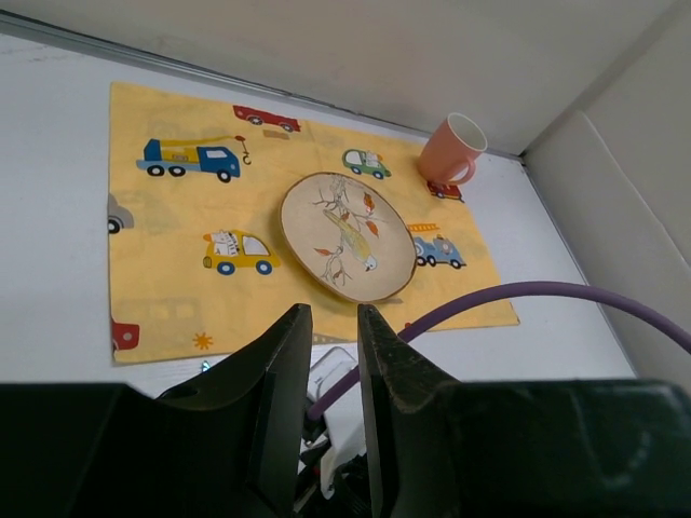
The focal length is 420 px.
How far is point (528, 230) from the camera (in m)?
0.822
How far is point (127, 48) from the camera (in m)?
0.563
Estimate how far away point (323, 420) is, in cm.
23.5
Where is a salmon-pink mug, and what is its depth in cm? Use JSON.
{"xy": [451, 151], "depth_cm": 67.5}
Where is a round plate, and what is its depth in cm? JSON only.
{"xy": [343, 231], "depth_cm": 56.6}
